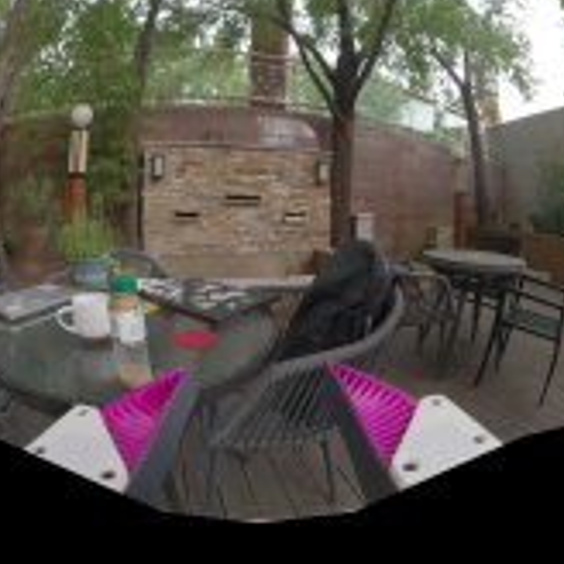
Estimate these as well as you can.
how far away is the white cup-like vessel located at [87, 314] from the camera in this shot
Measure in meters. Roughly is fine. It's 0.49 meters away.
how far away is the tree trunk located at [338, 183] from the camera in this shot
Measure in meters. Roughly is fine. It's 4.03 meters away.
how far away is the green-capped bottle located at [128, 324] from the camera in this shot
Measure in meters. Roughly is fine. It's 0.38 meters away.
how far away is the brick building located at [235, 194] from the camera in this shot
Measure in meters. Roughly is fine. It's 3.69 meters away.
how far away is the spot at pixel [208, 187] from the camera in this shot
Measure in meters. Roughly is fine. It's 3.56 meters away.
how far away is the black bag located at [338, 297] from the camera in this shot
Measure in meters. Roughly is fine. It's 0.83 meters away.
